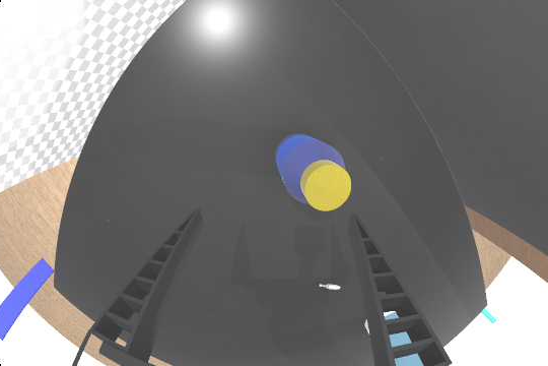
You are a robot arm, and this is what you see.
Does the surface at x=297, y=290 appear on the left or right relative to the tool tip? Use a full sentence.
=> Relative to the gripper, the surface at x=297, y=290 is on the right.
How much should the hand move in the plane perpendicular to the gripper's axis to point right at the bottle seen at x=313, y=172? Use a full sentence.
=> The end effector points straight at the bottle seen at x=313, y=172 after shifting 2.3 centimeters to the right and 2.4 centimeters up.
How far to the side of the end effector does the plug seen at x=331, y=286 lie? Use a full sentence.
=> Laterally, the plug seen at x=331, y=286 lies away from the gripper tips by 6.3 centimeters to the right.
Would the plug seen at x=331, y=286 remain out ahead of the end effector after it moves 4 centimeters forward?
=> yes
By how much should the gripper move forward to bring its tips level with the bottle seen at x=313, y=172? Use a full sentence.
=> The approach-axis offset between the TCP and the bottle seen at x=313, y=172 is 1.5 centimeters.
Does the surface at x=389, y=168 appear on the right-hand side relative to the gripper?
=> yes
